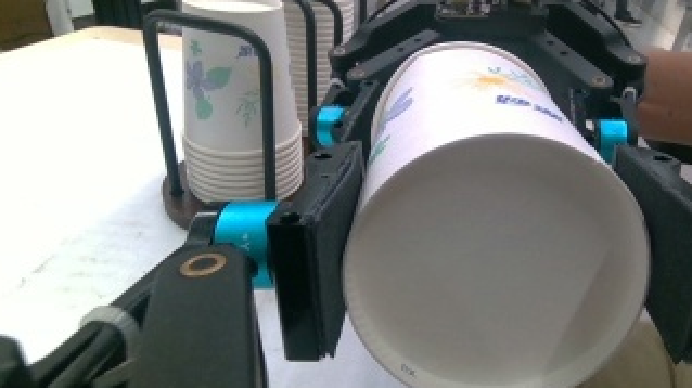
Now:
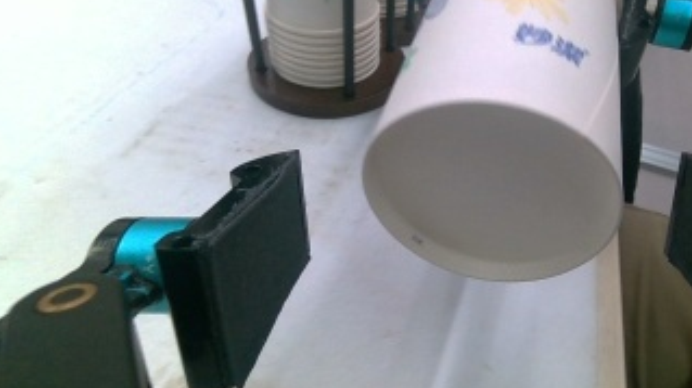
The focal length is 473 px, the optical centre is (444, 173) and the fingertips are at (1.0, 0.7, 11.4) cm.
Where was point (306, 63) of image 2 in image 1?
[225, 185]
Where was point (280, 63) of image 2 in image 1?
[197, 186]
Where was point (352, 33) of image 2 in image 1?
[273, 153]
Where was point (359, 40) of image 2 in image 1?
[280, 159]
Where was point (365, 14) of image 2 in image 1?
[286, 134]
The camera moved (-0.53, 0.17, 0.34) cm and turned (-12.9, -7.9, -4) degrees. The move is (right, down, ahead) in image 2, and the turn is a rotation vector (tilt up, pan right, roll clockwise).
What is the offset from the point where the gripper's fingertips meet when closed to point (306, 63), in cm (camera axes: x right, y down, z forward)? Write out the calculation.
In image 1: (225, 185)
Lens distortion: small
With the camera's turn undone = (225, 185) rotated by (12.9, 7.9, 4) degrees = (299, 67)
Disparity in x = 299 - 306 = -7 px, too small to triangulate
Depth by eye ~ 28.9 cm
Right of the camera = (x - centre x) * depth / focal length = (306 - 444) * 28.9 / 473 = -8.4 cm
Down from the camera = (y - centre y) * depth / focal length = (63 - 173) * 28.9 / 473 = -6.7 cm
From the fingertips = (right, down, depth) - fingertips = (-8.4, -6.7, 28.9) - (1.0, 0.7, 11.4) = (-9.4, -7.4, 17.5) cm
If I closed now, would that point be between the fingertips? no
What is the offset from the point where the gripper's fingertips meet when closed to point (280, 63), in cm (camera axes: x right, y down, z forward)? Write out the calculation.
In image 1: (197, 186)
Lens distortion: small
With the camera's turn undone = (197, 186) rotated by (12.9, 7.9, 4) degrees = (274, 66)
Disparity in x = 274 - 280 = -6 px, too small to triangulate
Depth by eye ~ 29.8 cm
Right of the camera = (x - centre x) * depth / focal length = (280 - 444) * 29.8 / 473 = -10.3 cm
Down from the camera = (y - centre y) * depth / focal length = (63 - 173) * 29.8 / 473 = -6.9 cm
From the fingertips = (right, down, depth) - fingertips = (-10.3, -6.9, 29.8) - (1.0, 0.7, 11.4) = (-11.3, -7.6, 18.4) cm
If I closed now, would that point be between the fingertips? no
